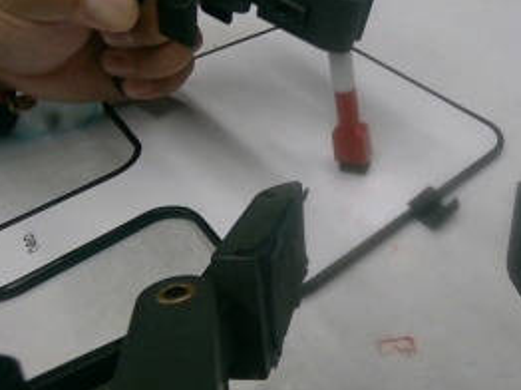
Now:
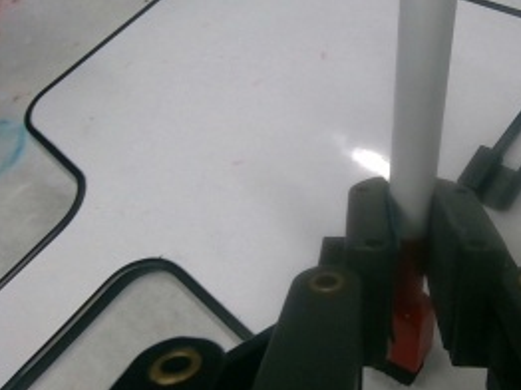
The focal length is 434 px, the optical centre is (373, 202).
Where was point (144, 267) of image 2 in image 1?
[172, 211]
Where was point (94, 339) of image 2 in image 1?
[120, 251]
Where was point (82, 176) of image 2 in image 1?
[139, 145]
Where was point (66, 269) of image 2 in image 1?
[111, 202]
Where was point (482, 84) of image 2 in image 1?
[440, 152]
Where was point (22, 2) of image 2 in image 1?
hidden
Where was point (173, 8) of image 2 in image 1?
[235, 55]
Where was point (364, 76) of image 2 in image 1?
hidden
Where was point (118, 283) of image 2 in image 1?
[148, 218]
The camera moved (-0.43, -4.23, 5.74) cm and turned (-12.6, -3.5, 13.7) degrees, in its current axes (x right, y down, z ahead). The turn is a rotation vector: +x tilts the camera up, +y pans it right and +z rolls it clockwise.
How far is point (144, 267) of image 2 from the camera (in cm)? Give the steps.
Match in image 1: (172, 211)
Lens distortion: small
With the camera's turn undone = (172, 211) rotated by (12.6, 3.5, -13.7) degrees = (198, 160)
Parallax in y = 160 − 267 = -107 px
Pixels from centre = 160 − 202 = -42 px
Depth = (focal length × move down − pixels from centre × move ahead) ÷ parallax = (434 × (-4.23) − (-42) × 5.74) ÷ (-107) = (-1835.82 − (-241.08)) ÷ (-107) = -1594.74 ÷ (-107) = 14.9 cm
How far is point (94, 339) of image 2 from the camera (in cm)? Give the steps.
Match in image 1: (120, 251)
Lens distortion: small
With the camera's turn undone = (120, 251) rotated by (12.6, 3.5, -13.7) degrees = (164, 209)
Parallax in y = 209 − 339 = -130 px
Pixels from centre = 209 − 202 = 7 px
Depth = (focal length × move down − pixels from centre × move ahead) ÷ parallax = (434 × (-4.23) − 7 × 5.74) ÷ (-130) = (-1835.82 − 40.18) ÷ (-130) = -1876 ÷ (-130) = 14.4 cm
